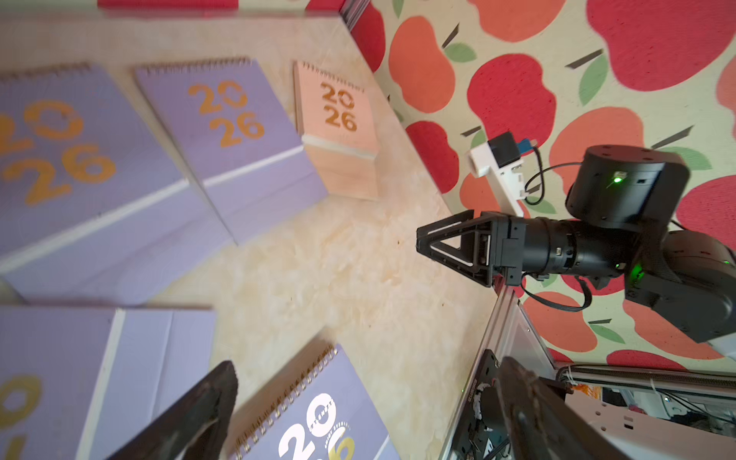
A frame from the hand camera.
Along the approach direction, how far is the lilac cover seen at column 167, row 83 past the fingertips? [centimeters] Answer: Counting only the direction the gripper points, the lilac cover seen at column 167, row 83 is ahead of the jaw tips by 27.5cm.
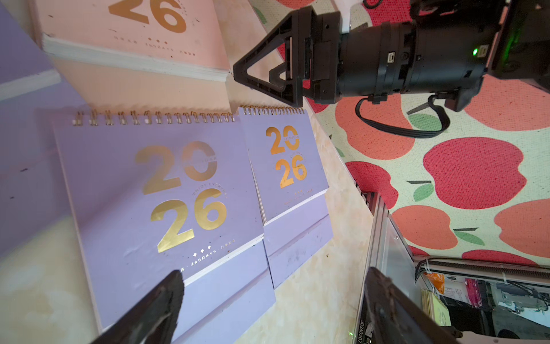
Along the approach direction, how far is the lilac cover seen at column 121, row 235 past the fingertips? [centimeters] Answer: Counting only the direction the gripper points, the lilac cover seen at column 121, row 235 is ahead of the jaw tips by 4.9cm.
